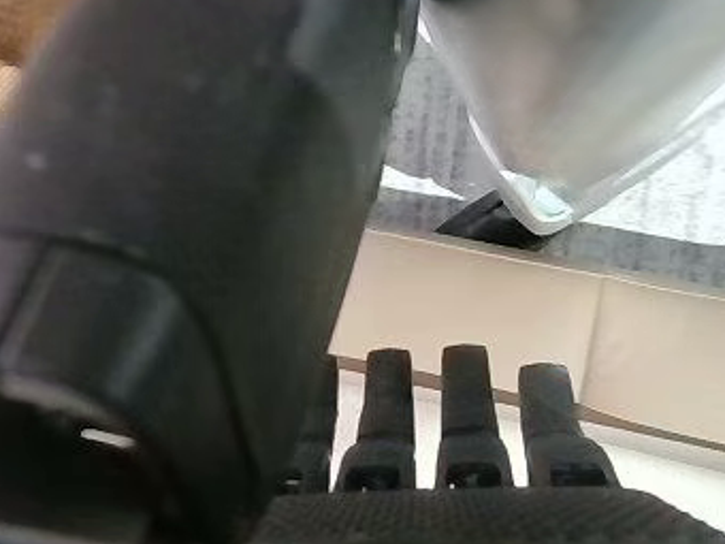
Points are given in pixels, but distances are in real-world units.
The distance of point 664,389 from point 372,314 is about 16.3 cm.
The extra depth of point 691,148 over point 372,314 is 14.4 cm.
The depth at point 41,16 is 50.8 cm.
The distance between the lens and point 672,425 is 32.7 cm.
The depth of point 659,331 is 33.9 cm.
The distance from the camera to point 606,329 is 34.4 cm.
